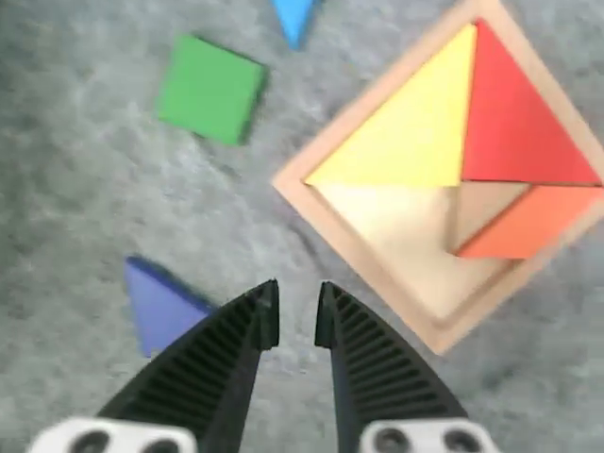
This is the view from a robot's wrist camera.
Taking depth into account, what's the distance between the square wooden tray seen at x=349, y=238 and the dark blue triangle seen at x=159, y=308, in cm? 9.1
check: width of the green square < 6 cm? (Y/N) Y
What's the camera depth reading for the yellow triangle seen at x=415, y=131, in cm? 18.4
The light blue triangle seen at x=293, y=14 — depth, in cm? 17.6
